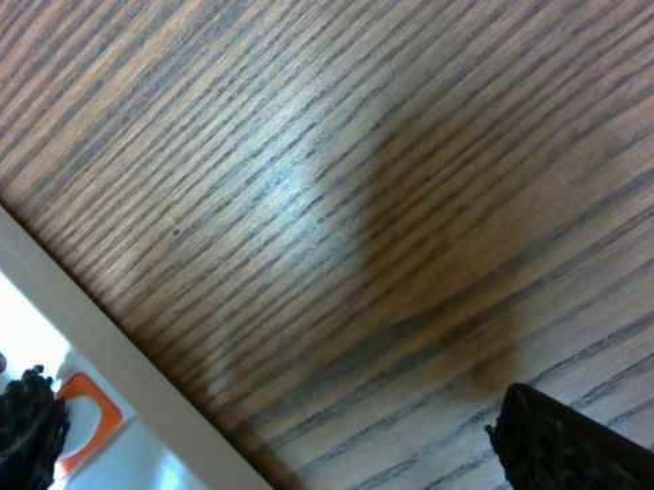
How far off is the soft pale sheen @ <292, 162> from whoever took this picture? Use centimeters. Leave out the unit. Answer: 10.6
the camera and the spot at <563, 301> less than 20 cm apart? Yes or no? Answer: yes
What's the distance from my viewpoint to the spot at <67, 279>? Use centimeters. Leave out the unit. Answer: 11.4
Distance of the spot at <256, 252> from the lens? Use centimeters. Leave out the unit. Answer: 11.0
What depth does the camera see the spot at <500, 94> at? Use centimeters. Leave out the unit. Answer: 9.9
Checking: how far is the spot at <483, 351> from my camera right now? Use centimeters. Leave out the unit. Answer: 10.8
